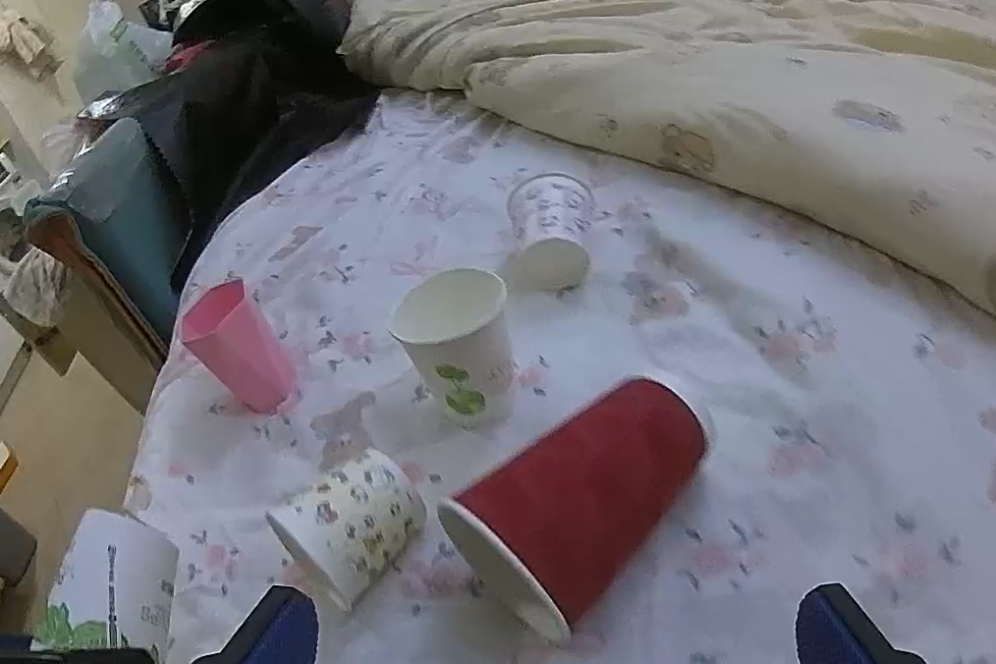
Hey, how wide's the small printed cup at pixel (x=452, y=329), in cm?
5.8 centimetres.
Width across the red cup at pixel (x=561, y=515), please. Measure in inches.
2.7 inches.
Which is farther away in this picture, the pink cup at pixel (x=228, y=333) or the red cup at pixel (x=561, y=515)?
The pink cup.
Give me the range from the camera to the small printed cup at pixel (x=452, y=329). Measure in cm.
33.4 centimetres.
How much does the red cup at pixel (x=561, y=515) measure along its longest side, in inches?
5.3 inches.
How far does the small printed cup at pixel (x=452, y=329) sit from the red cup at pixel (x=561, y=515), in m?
0.138 metres.
